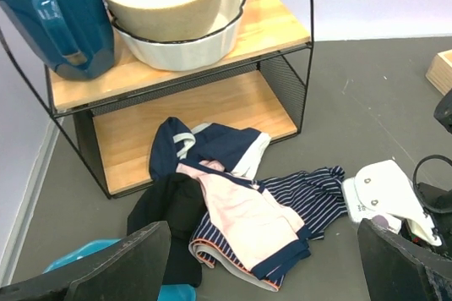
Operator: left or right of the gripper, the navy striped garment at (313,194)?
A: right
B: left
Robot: A: right
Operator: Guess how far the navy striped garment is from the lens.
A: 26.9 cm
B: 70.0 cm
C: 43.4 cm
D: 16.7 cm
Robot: C: 43.4 cm
